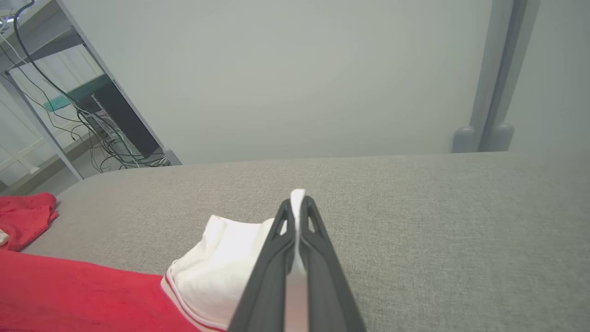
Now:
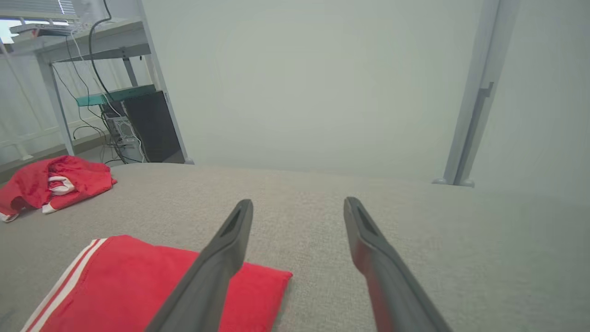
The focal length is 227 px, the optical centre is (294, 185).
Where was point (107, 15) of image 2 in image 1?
[29, 0]
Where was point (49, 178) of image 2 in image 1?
out of view
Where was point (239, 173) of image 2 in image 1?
[184, 184]
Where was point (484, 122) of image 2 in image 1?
[529, 38]
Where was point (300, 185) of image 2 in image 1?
[252, 198]
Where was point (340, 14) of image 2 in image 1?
out of view
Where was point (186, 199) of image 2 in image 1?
[110, 241]
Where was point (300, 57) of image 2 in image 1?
out of view
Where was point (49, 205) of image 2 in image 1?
out of view
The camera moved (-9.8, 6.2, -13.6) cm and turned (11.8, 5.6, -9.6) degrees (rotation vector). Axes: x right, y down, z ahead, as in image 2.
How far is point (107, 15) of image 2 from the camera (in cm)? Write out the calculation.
Same point in image 1: (29, 0)
Lens distortion: too large to triangulate
Estimated depth ≈ 84.5 cm
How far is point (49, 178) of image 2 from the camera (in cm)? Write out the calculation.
Same point in image 1: out of view, so can't triangulate
Estimated depth ≈ 42.5 cm
